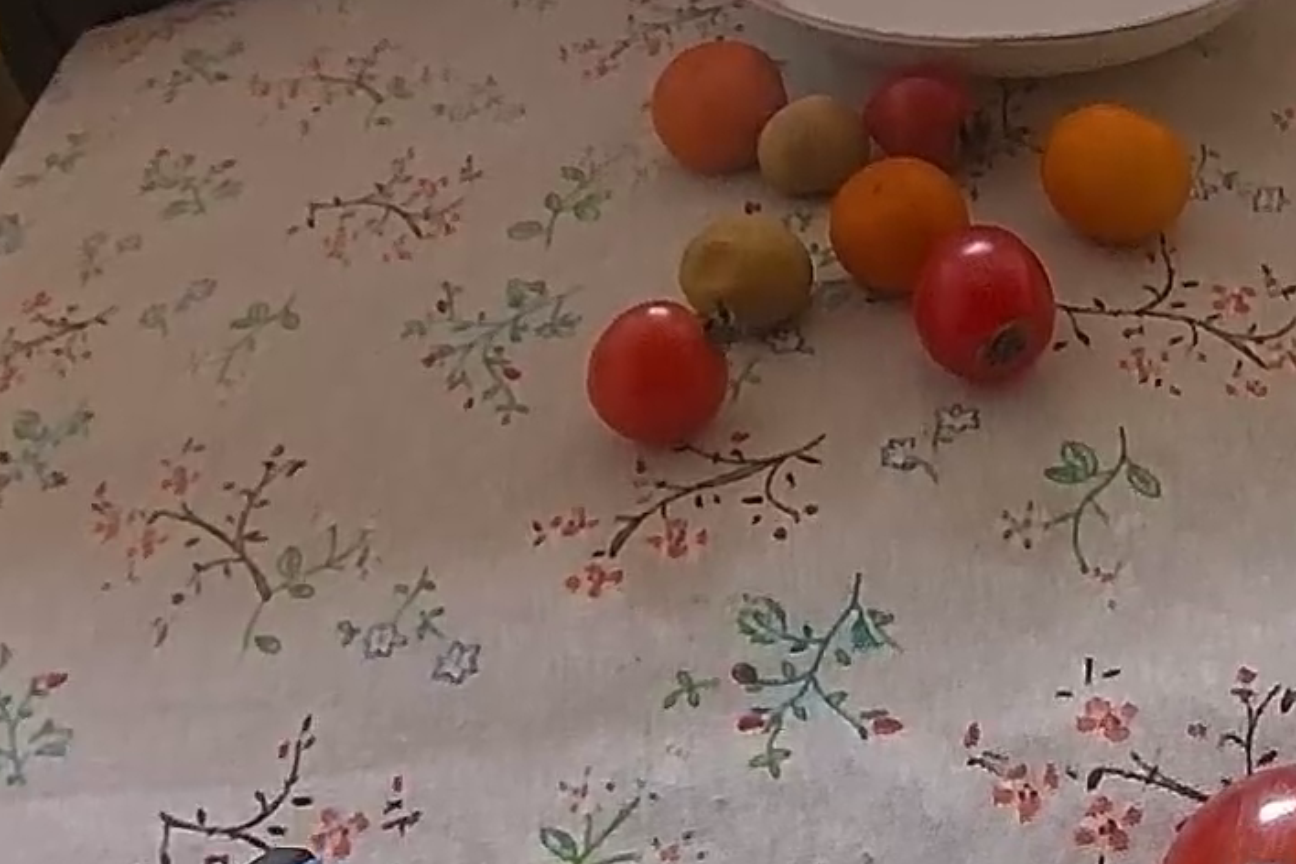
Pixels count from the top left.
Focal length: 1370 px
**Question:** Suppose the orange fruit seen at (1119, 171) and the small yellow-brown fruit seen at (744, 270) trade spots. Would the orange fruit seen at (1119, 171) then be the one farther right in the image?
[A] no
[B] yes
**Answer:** [A]

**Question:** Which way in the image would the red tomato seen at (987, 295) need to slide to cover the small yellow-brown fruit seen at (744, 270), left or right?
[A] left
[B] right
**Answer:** [A]

